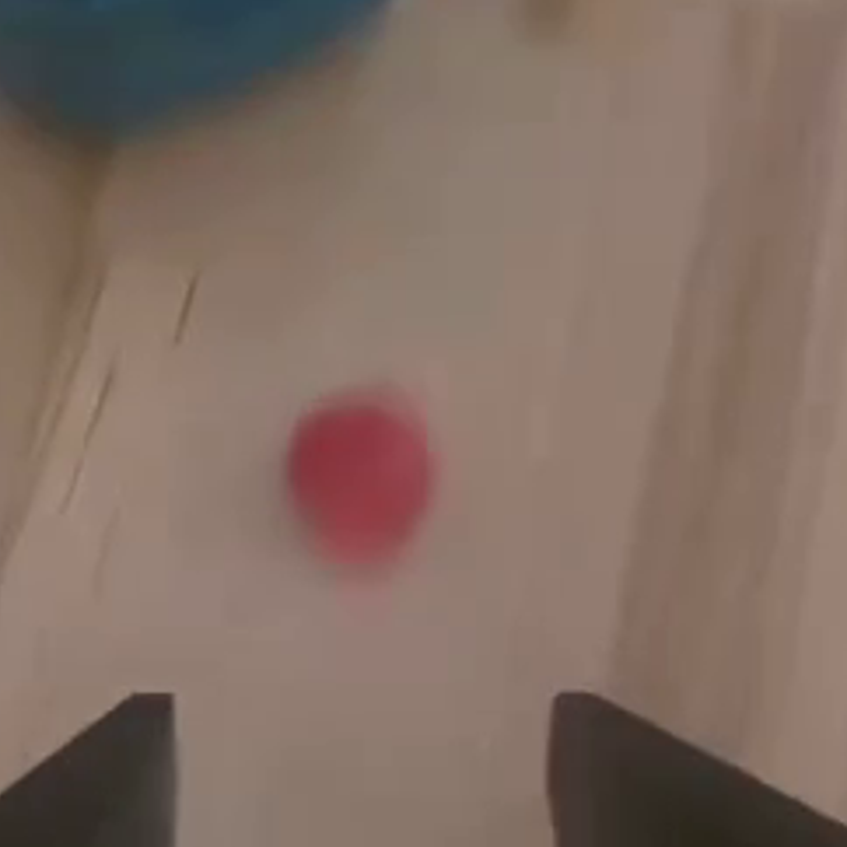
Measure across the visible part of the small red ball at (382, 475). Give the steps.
Actual size ≈ 2.6 cm
Opposite edges: (288, 499), (434, 463)
Apparent size = √((434 − 288)² + (499 − 463)²) = 150 px
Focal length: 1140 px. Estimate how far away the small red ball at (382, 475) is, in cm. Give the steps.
Distance from the camera = focal length × actual size / apparent size = 1140 × 2.6 / 150 = 19.8 cm
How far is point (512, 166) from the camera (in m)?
0.224
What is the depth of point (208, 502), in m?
0.208
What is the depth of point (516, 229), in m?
0.222
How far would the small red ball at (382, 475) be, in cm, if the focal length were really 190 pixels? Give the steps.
Distance from the camera = focal length × actual size / apparent size = 190 × 2.6 / 150 = 3.3 cm
